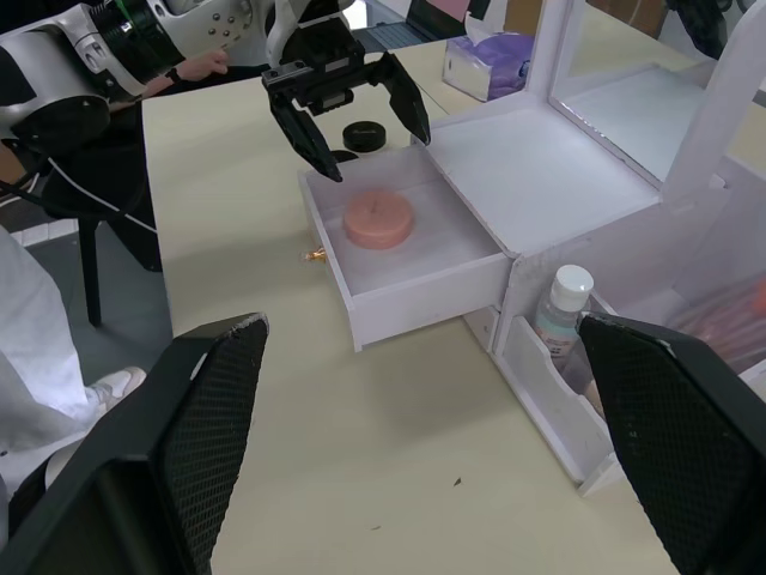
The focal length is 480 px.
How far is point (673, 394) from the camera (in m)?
0.072
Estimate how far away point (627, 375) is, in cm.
8.5
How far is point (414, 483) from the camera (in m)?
0.315
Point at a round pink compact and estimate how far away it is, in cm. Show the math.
Position in the image: (378, 221)
Edge pixels: (344, 219), (413, 219)
Size in the image = 413 - 344 = 69 px
Real size ≈ 5.2 cm
Distance from the camera = focal length * real size / size in the image = 480 * 5.2 / 69 = 36.2 cm
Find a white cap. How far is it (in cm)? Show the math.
Position in the image: (572, 284)
Edge pixels: (561, 310), (580, 267)
Size in the image = sqrt((580 - 561)^2 + (310 - 267)^2) = 47 px
Real size ≈ 2.8 cm
Distance from the camera = focal length * real size / size in the image = 480 * 2.8 / 47 = 28.6 cm
